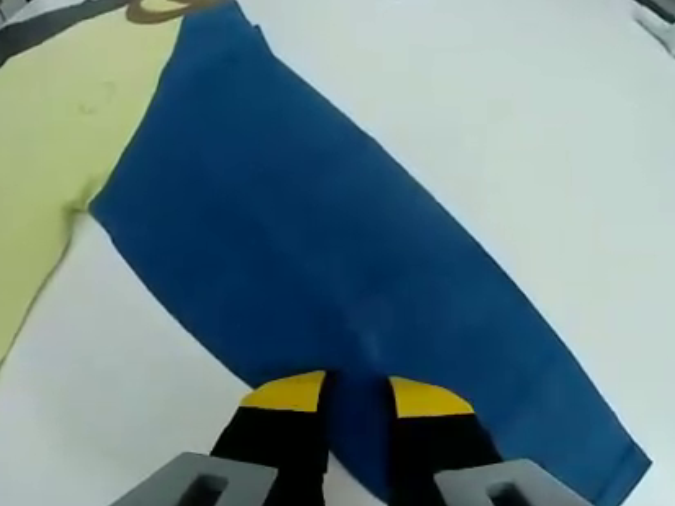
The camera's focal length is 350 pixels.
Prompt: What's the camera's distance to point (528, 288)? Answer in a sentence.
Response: From where the picture was taken, point (528, 288) is about 5.5 inches away.

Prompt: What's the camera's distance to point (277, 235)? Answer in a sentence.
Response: From where the picture was taken, point (277, 235) is about 5.7 inches away.

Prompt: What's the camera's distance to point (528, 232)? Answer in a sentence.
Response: From where the picture was taken, point (528, 232) is about 5.9 inches away.

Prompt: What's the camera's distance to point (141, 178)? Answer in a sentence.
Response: From where the picture was taken, point (141, 178) is about 6.1 inches away.

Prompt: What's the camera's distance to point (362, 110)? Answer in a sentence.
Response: From where the picture was taken, point (362, 110) is about 7.0 inches away.

